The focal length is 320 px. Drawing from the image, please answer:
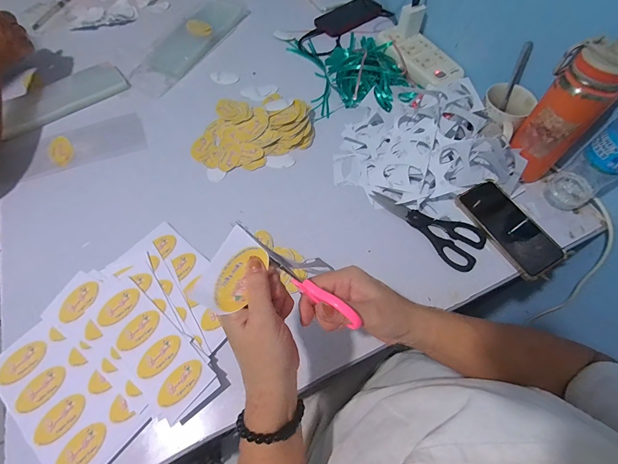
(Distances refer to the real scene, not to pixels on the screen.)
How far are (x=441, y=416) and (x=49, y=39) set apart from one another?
3.691ft

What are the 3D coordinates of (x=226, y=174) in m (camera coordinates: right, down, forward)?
(-0.150, -0.105, 0.583)

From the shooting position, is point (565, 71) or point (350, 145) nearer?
point (565, 71)

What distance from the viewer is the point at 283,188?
0.570m

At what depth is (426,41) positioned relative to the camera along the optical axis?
28.33 inches

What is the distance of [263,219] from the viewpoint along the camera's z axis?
1.758 ft

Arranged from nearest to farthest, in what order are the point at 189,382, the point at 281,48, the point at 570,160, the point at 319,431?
1. the point at 189,382
2. the point at 319,431
3. the point at 570,160
4. the point at 281,48

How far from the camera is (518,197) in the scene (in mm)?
551

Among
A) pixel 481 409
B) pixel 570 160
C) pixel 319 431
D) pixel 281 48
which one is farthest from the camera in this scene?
pixel 281 48

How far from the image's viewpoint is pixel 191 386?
0.404m

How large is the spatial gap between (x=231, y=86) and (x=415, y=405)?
0.685 metres

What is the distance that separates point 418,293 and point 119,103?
2.332 ft

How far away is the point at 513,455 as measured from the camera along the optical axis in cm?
21.7

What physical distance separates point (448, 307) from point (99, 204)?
0.600 m

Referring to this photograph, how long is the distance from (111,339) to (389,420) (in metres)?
0.379

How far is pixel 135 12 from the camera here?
0.844 metres

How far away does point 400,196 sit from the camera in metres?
0.538

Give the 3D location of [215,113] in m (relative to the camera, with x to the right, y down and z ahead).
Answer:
(-0.194, -0.245, 0.660)

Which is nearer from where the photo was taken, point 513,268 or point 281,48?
point 513,268

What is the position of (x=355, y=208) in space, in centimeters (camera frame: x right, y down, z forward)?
(8.0, -4.1, 54.7)

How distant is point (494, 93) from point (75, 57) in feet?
3.077

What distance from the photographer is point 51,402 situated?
410mm

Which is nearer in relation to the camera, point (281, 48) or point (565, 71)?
point (565, 71)
